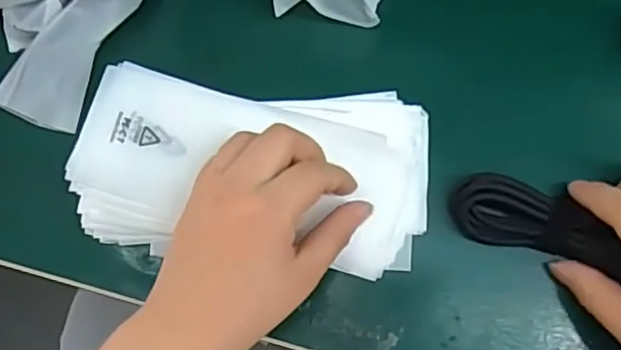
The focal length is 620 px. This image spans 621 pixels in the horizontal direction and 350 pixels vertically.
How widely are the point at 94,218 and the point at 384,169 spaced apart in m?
0.160

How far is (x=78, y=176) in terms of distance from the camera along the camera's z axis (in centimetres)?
32.9

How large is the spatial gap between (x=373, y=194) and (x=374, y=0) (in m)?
0.106

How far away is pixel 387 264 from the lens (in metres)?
0.331

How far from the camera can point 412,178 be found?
0.335 meters

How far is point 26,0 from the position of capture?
35.3 centimetres

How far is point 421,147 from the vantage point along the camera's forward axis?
33.8 centimetres

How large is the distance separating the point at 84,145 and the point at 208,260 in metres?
0.100

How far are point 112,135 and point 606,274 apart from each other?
0.260m

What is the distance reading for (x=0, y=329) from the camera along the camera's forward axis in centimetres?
111.2

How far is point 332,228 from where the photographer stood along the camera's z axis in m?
0.309

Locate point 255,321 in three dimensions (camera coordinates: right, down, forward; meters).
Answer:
(-0.025, 0.067, 0.280)

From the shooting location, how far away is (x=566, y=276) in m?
0.313

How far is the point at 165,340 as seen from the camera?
0.895ft

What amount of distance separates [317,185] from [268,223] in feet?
0.114

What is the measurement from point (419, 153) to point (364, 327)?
0.317ft

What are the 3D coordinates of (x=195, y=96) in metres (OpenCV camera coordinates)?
(-0.065, -0.043, 0.352)

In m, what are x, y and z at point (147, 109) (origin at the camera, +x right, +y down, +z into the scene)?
(-0.091, -0.036, 0.345)
